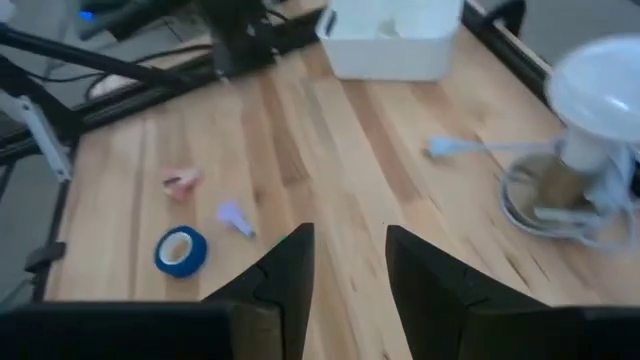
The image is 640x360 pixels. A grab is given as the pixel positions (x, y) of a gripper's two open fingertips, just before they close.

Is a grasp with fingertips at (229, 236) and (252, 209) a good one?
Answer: Yes

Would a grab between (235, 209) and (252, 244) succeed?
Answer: No

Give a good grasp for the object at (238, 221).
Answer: [[229, 232], [250, 212]]

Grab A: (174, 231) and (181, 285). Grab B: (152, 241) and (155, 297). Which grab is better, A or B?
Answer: A

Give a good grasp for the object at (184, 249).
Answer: [[164, 282], [203, 226]]

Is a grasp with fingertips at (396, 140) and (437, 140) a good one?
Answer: No

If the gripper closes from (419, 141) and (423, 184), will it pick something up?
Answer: No

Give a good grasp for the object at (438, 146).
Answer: [[421, 154], [465, 155]]

